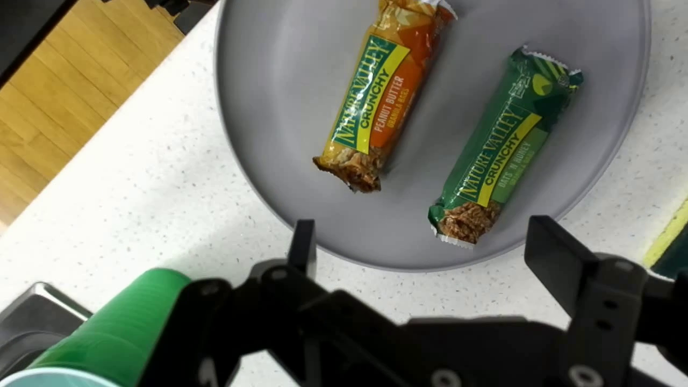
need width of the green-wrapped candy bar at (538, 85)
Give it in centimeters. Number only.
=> 3.9
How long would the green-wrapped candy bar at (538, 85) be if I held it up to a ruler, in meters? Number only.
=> 0.135
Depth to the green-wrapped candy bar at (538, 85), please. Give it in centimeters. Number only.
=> 23.3
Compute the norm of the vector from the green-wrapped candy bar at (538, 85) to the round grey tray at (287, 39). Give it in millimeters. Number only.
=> 155
